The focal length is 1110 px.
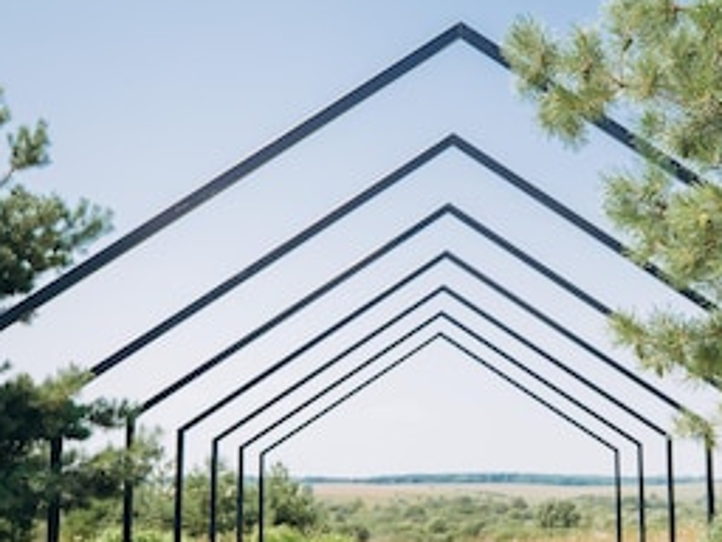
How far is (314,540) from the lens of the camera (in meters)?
29.7

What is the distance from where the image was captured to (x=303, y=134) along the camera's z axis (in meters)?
9.03

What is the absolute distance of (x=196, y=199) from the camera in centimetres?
917

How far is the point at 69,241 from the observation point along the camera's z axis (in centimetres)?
1292

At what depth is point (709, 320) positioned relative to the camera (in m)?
3.87

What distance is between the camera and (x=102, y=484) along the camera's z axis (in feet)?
37.3

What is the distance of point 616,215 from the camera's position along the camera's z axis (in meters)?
4.17

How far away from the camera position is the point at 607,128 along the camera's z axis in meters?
6.10

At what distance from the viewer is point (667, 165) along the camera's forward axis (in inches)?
161

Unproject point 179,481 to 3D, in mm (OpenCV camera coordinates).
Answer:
(-2865, 3377, 17987)

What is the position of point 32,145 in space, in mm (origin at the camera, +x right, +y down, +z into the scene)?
(-3504, -1336, 12546)

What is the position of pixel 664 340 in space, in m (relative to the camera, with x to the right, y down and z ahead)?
(1.12, 0.25, 3.98)
